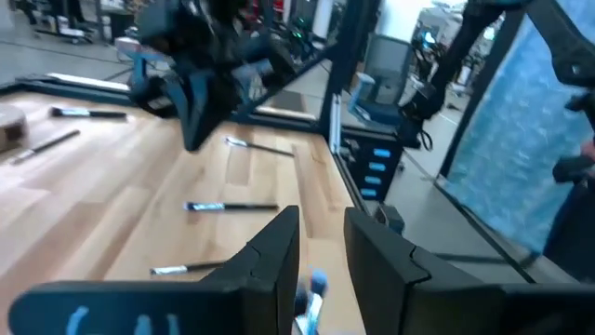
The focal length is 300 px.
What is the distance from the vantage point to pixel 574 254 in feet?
5.873

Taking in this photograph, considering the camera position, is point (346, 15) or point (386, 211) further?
point (346, 15)

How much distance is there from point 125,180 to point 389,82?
8.819ft

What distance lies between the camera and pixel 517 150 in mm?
2114

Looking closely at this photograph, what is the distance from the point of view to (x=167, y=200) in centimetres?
43.4

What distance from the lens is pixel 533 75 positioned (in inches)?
79.44

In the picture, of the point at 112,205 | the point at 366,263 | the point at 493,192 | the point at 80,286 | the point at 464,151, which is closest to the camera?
the point at 80,286

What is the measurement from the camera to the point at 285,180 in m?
0.554

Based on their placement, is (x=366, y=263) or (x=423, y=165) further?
(x=423, y=165)

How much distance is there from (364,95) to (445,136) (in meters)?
1.534

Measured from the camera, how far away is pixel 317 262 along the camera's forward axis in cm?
38.1

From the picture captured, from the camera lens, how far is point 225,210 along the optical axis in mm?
441

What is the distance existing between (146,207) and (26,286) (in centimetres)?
15.1

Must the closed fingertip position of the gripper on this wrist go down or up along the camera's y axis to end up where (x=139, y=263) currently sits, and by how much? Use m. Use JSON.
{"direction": "down", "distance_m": 0.083}

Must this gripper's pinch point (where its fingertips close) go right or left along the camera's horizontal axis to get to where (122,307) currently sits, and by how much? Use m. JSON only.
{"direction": "left", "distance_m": 0.031}

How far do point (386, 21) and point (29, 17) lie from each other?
5182mm

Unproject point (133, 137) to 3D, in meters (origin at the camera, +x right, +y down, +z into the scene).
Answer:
(-0.330, -0.065, 0.593)

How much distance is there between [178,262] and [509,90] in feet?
8.458

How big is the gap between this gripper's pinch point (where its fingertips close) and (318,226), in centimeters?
34.6

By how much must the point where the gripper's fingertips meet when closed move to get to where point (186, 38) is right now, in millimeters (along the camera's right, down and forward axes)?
(-120, -146, 181)

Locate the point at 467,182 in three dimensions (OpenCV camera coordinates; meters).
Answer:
(1.419, 0.110, 2.539)

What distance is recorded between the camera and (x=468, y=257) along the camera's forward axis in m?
1.931

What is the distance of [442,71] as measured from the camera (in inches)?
29.03

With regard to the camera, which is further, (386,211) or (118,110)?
(118,110)

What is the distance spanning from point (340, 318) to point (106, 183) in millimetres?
378

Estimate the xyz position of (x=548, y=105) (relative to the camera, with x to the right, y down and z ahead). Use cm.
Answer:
(160.4, -41.5, 192.2)

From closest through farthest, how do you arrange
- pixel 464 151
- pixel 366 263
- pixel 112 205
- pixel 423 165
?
pixel 366 263, pixel 112 205, pixel 464 151, pixel 423 165
